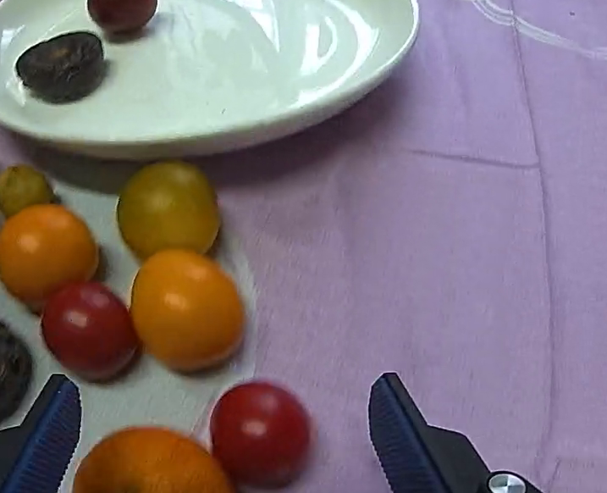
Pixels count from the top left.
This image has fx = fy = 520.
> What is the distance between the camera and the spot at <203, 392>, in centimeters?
Approximately 16.3 cm.
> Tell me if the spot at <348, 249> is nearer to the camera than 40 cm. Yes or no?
Yes.
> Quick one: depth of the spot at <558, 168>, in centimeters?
Approximately 23.2 cm.
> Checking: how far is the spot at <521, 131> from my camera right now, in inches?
Approximately 9.8 in.
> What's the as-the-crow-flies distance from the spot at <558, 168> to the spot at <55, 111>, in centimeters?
Approximately 25.2 cm.
